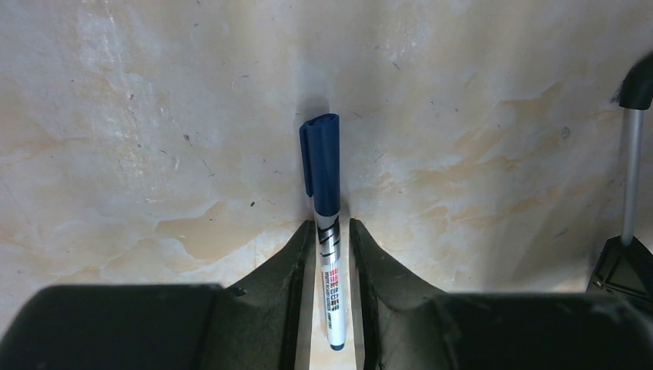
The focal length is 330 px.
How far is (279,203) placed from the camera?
14.4cm

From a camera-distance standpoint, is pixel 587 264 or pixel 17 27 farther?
pixel 587 264

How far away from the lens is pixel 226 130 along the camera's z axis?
12.3cm

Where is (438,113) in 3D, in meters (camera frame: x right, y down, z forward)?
(0.043, -0.029, 0.135)

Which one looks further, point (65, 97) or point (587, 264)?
point (587, 264)

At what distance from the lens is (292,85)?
11.9 centimetres

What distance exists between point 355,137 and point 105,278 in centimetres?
12.8

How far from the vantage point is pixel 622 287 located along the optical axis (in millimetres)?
189

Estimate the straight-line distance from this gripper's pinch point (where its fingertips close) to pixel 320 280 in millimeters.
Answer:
39

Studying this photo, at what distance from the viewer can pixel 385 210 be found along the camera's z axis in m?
0.157

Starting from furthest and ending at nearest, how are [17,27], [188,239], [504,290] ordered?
[504,290]
[188,239]
[17,27]

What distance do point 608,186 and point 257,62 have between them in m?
0.190

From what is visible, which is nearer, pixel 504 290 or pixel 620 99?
pixel 620 99

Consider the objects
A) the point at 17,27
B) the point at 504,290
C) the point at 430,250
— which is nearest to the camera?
the point at 17,27

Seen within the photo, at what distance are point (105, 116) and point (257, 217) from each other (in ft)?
0.221

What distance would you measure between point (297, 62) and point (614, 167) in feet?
0.557

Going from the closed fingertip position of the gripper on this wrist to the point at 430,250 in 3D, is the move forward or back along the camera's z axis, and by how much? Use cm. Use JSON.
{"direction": "forward", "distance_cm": 2.7}

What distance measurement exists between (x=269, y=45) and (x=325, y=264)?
0.097 m

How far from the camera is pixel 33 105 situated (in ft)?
0.352

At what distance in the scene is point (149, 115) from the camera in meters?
0.115

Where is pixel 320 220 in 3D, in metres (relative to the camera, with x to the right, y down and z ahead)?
(-0.005, 0.015, 0.144)

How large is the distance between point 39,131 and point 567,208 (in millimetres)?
239

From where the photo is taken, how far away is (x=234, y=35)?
4.22 inches

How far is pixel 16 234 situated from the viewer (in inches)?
5.10

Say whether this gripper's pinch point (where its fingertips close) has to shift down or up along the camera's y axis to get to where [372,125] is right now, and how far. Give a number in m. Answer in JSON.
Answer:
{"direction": "up", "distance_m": 0.043}

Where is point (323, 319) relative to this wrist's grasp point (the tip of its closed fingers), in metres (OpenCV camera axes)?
(-0.005, 0.058, 0.042)

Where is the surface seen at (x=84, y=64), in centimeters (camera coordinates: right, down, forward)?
(-7.8, -3.8, 10.4)
